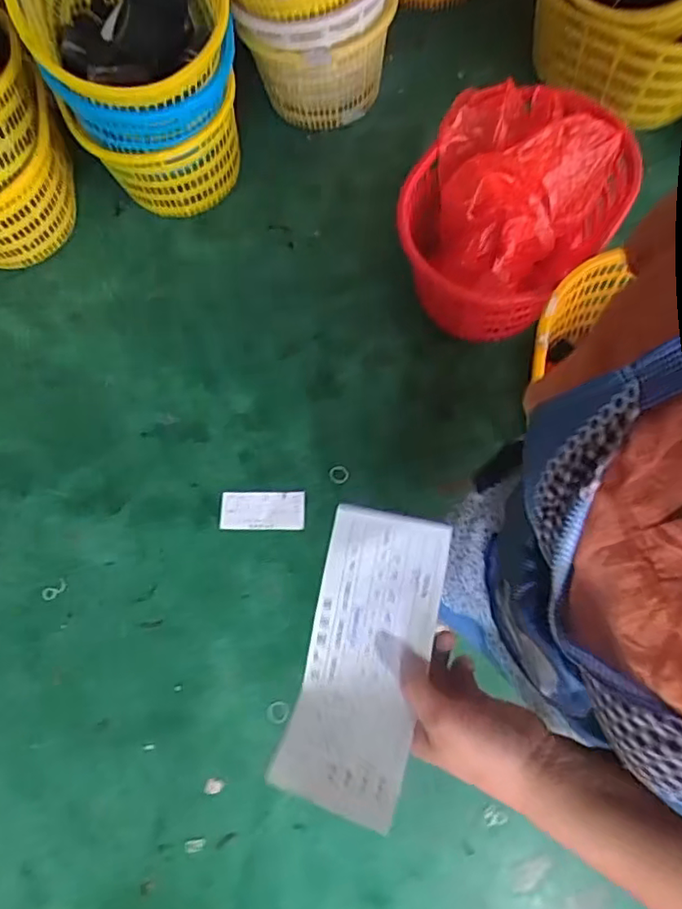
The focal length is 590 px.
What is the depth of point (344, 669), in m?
0.414
